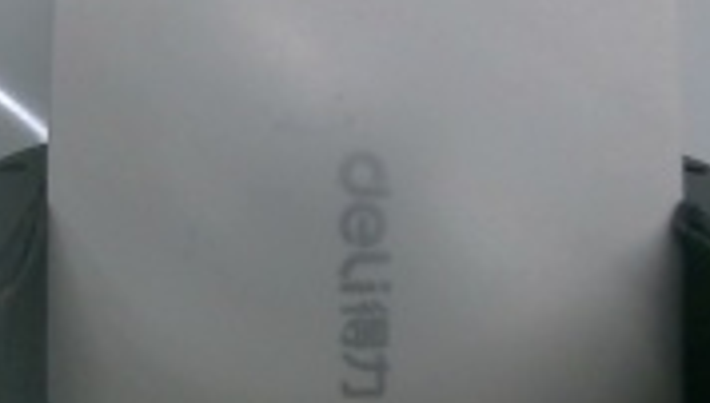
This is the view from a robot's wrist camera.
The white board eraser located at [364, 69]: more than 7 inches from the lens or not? no
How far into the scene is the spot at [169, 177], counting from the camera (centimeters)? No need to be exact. 8 centimeters
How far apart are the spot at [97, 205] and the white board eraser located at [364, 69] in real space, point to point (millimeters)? 28 millimeters
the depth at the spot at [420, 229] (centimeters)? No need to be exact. 8 centimeters
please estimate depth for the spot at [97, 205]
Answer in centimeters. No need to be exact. 8 centimeters
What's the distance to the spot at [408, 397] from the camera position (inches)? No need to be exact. 3 inches
